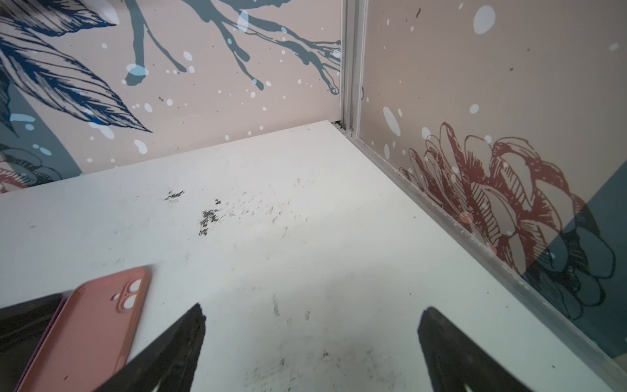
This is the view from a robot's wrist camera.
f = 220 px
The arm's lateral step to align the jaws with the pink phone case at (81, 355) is 20.2cm left.
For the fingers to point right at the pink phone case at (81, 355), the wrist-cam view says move down.
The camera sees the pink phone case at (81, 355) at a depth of 19.4cm.
